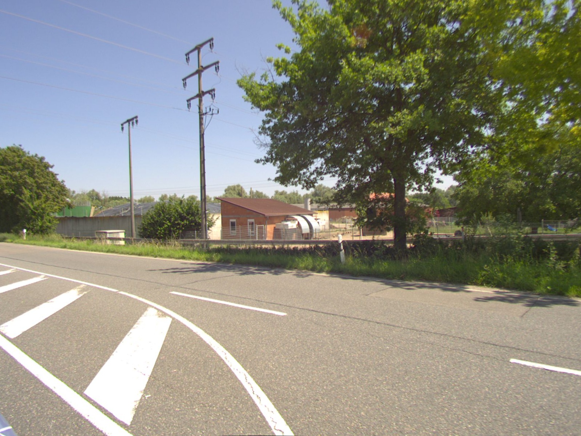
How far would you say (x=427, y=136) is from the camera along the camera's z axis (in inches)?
552

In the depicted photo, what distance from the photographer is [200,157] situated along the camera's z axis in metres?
29.1

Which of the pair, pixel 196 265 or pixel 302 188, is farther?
pixel 302 188

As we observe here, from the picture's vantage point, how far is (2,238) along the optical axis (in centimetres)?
2819

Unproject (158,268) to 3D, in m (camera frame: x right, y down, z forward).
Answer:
(-4.32, 1.61, 11.54)

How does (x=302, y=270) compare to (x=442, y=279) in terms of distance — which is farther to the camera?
(x=302, y=270)

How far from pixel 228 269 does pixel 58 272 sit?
5394mm

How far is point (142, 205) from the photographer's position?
53.5 meters

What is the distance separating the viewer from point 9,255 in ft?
57.1

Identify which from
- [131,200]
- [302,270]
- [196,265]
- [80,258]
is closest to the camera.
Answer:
[302,270]

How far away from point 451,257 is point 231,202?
111 ft

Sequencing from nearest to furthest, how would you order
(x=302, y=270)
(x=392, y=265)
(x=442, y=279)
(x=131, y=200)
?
(x=442, y=279)
(x=392, y=265)
(x=302, y=270)
(x=131, y=200)

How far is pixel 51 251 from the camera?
19.9 metres

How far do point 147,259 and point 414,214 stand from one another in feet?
36.5

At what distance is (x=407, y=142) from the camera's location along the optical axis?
1595cm

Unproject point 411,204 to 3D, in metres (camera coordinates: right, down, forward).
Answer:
(5.26, -0.59, 16.34)

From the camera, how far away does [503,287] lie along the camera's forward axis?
7.82 metres

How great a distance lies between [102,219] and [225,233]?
20919 mm

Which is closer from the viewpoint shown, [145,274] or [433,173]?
[145,274]

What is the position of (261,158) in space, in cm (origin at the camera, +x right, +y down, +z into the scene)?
(-130, -253, 1581)

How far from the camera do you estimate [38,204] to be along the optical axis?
3151cm

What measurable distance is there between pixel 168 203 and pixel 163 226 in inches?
79.2

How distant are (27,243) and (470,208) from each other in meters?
37.9
